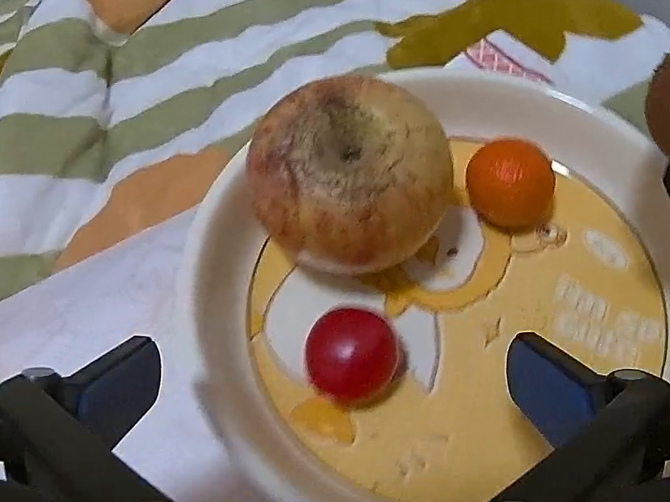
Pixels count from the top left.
1. Going straight to the small orange fruit seen at (508,173) from the small red fruit seen at (350,349), does the wrist move toward the image's left or right side?
right
2. Scanning the image column by column from right to left, which do you reach first, the small orange fruit seen at (508,173) or the small red fruit seen at (350,349)?
the small orange fruit
3. Reading the photo row by row from the top, which of the small red fruit seen at (350,349) or the small orange fruit seen at (508,173) would you reach first?
the small orange fruit
